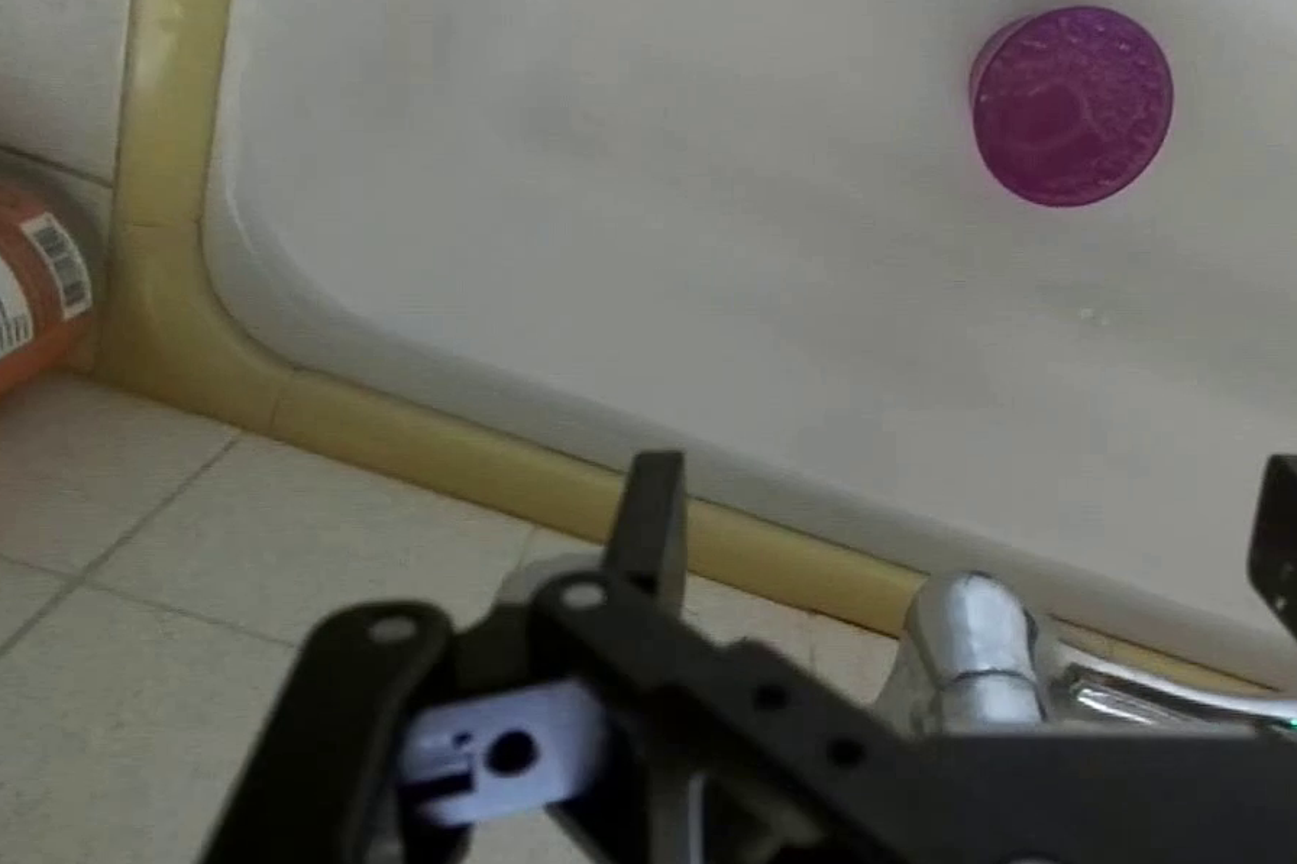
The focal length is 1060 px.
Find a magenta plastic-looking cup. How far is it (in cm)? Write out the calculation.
Pixel: (1069, 78)
Opposite edges: (1063, 8), (1081, 205)
Size in the image = sqrt((1081 - 1063)**2 + (205 - 8)**2) = 198 px
Actual size ~ 7.6 cm
Distance = focal length * actual size / size in the image = 1060 * 7.6 / 198 = 40.7 cm
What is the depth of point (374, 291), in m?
0.405
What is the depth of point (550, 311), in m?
0.437
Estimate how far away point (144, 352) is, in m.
0.373
